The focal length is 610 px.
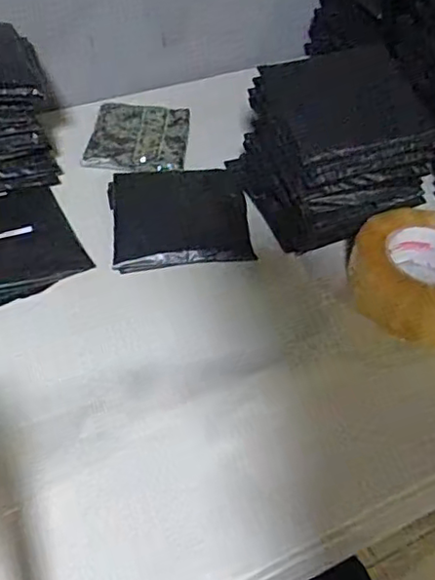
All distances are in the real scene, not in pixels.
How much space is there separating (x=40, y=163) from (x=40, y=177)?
17 mm

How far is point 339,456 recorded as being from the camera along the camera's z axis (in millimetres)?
548

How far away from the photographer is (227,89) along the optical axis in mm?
748

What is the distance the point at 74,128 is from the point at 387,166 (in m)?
0.383

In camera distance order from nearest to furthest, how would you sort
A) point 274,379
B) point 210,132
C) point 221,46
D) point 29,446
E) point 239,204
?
point 29,446, point 274,379, point 239,204, point 210,132, point 221,46

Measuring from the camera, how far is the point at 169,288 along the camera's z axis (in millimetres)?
596

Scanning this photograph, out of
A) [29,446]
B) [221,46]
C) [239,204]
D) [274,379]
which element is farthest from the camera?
[221,46]

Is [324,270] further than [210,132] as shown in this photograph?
No

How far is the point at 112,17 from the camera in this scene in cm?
74.9

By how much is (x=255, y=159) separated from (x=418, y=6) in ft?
0.832

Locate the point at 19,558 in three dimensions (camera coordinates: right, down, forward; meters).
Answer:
(-0.133, 0.177, 0.423)

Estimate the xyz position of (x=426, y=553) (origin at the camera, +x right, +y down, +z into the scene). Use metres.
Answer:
(0.359, 0.450, 1.144)

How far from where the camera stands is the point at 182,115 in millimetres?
767

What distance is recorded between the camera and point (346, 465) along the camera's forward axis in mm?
544

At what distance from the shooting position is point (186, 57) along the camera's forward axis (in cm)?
83.4

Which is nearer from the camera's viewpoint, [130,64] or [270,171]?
[270,171]

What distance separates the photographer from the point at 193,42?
2.707ft

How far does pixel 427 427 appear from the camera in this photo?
54.9cm

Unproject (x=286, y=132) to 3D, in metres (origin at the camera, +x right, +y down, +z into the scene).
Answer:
(0.066, -0.152, 0.580)

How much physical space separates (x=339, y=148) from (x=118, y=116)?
319 millimetres

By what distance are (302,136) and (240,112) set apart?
0.203 m

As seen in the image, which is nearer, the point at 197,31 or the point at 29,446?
the point at 29,446

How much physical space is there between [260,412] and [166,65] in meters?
0.503
